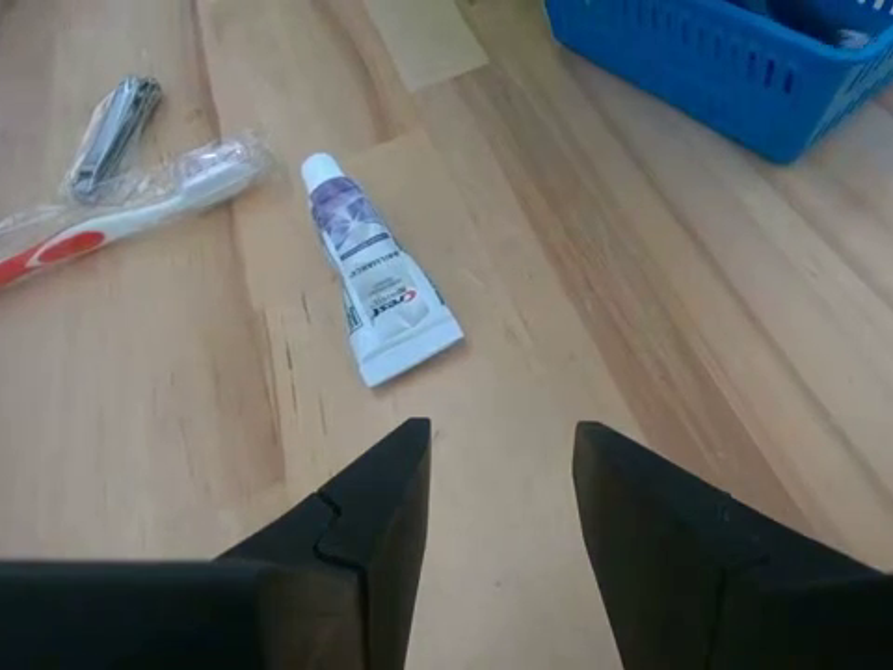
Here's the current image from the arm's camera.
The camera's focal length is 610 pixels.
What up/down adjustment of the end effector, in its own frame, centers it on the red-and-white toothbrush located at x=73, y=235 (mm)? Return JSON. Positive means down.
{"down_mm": -6}
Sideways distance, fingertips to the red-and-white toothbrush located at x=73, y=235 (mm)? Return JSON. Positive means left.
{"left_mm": 177}
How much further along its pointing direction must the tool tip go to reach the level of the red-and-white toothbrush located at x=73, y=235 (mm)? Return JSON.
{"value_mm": 163}
